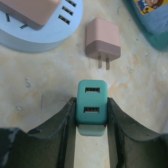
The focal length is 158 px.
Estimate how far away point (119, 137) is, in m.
0.074
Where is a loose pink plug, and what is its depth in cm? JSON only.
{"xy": [102, 42], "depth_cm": 18.8}
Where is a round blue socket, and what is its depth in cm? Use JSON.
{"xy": [22, 26], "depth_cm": 13.5}
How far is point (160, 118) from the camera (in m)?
0.274
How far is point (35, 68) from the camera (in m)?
0.164
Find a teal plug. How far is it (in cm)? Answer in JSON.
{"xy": [92, 107], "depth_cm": 12.7}
